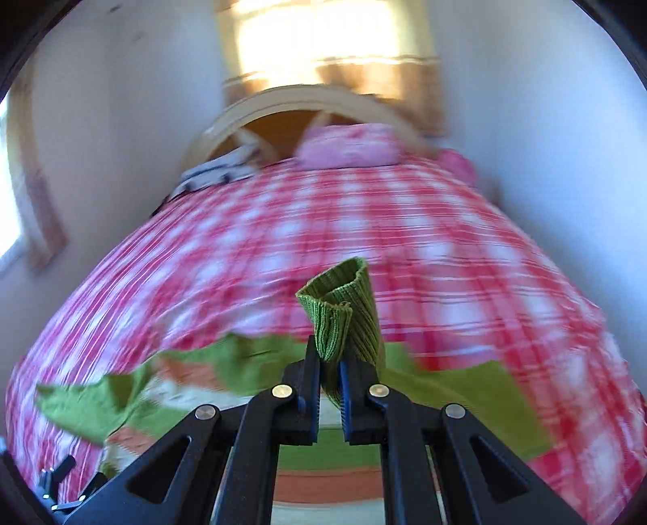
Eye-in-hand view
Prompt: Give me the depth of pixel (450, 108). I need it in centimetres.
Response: Around 128cm.

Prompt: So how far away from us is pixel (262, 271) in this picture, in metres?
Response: That's 0.49m.

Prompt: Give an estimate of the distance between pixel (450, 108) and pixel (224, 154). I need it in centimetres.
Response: My estimate is 165cm.

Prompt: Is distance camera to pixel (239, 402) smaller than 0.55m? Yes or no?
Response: yes

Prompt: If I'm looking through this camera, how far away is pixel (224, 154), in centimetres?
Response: Pixel (224, 154) sits about 153cm away.

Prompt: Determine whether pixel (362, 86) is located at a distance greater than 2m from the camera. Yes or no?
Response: no

